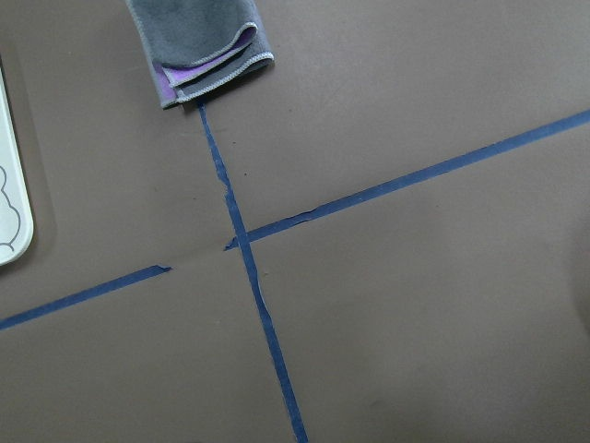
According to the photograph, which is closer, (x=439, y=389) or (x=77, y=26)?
(x=439, y=389)

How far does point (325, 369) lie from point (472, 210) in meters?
0.19

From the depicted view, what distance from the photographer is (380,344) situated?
36.4cm

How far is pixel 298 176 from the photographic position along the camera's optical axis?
39.3cm

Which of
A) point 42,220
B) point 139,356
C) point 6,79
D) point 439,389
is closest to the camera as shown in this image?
point 439,389

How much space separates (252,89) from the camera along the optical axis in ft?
1.35

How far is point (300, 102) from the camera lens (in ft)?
1.32

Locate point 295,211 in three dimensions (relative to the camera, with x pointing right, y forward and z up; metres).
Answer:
(-0.001, 0.389, 0.008)

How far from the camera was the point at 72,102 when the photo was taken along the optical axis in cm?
44.0

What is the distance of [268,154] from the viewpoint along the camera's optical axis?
0.40m

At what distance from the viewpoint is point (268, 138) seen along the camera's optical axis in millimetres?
402

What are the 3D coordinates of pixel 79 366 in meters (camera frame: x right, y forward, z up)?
(-0.205, 0.403, -0.139)

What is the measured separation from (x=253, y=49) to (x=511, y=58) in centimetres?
23.2

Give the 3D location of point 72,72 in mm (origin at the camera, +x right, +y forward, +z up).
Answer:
(-234, 445, 154)

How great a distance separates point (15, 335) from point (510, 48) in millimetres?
539

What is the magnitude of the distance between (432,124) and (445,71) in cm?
5.0

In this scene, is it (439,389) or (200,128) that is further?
(200,128)

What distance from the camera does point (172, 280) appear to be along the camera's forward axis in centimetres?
39.9

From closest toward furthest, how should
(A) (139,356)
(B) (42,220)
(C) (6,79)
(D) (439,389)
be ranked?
1. (D) (439,389)
2. (A) (139,356)
3. (B) (42,220)
4. (C) (6,79)

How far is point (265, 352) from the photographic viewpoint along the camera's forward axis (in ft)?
1.24

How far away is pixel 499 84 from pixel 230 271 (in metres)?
0.29

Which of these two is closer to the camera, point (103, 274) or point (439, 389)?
point (439, 389)

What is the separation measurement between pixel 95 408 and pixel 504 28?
20.10 inches
